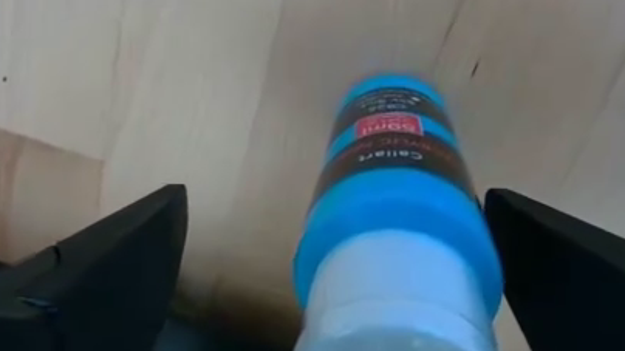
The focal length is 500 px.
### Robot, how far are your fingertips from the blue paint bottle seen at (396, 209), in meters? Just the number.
0.035

